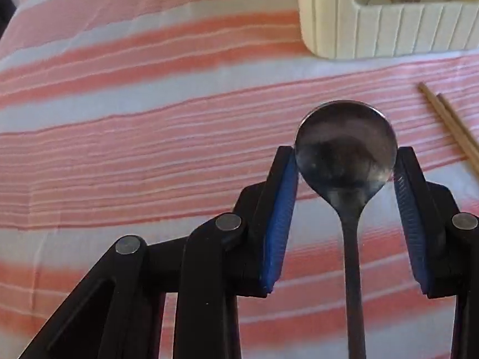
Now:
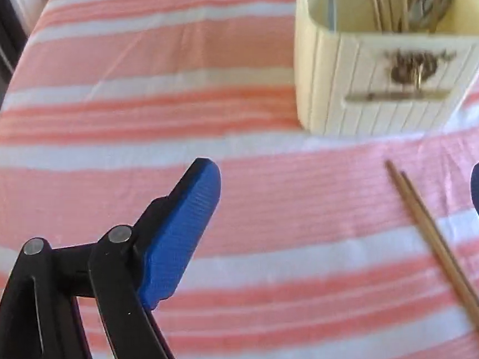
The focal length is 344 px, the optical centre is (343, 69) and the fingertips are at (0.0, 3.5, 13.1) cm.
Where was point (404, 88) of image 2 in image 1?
out of view
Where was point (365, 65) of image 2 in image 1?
out of view
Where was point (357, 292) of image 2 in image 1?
[392, 261]
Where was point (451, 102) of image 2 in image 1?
out of view
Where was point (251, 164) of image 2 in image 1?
[245, 98]
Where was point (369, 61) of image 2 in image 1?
out of view
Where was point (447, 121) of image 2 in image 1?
out of view
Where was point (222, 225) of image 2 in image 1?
[206, 175]
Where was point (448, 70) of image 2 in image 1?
out of view
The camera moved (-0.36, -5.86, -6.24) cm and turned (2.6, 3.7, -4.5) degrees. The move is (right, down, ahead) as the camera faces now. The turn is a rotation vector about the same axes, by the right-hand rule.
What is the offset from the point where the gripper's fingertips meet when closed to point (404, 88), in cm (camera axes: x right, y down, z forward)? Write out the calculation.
Same point in image 1: out of view, so can't triangulate
Depth ≈ 27.4 cm
Right of the camera = (x - centre x) * depth / focal length = (404 - 343) * 27.4 / 344 = 4.9 cm
Down from the camera = (y - centre y) * depth / focal length = (88 - 69) * 27.4 / 344 = 1.5 cm
From the fingertips = (right, down, depth) - fingertips = (4.9, 1.5, 27.4) - (0.0, 3.5, 13.1) = (4.9, -2.0, 14.3) cm
Would closing now pinch that exact spot? no
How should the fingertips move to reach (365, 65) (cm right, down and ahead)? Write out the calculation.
Same point in image 1: out of view, so can't triangulate
Depth ≈ 24.8 cm
Right of the camera = (x - centre x) * depth / focal length = (365 - 343) * 24.8 / 344 = 1.6 cm
Down from the camera = (y - centre y) * depth / focal length = (65 - 69) * 24.8 / 344 = -0.3 cm
From the fingertips = (right, down, depth) - fingertips = (1.6, -0.3, 24.8) - (0.0, 3.5, 13.1) = (1.6, -3.8, 11.7) cm
Would closing now pinch that exact spot? no
